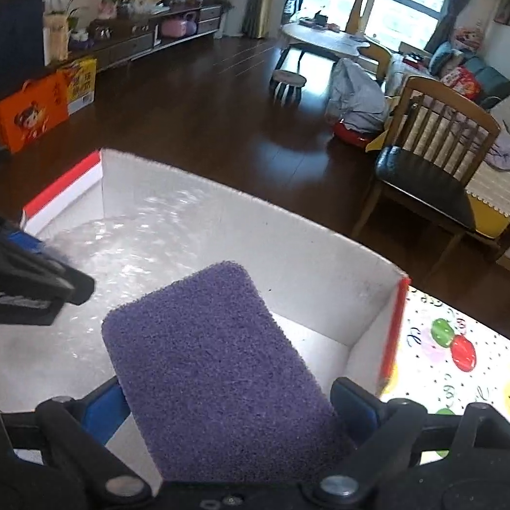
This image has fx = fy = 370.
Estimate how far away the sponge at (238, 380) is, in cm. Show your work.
Physical size: about 6.3 cm
Edge pixels: (137, 427), (298, 353)
Size in the image = sqrt((298 - 137)^2 + (427 - 353)^2) = 177 px
Distance from the camera = focal length * physical size / size in the image = 370 * 6.3 / 177 = 13.2 cm
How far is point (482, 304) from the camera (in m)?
1.44
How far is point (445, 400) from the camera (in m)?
0.31
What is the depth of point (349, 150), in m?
2.08
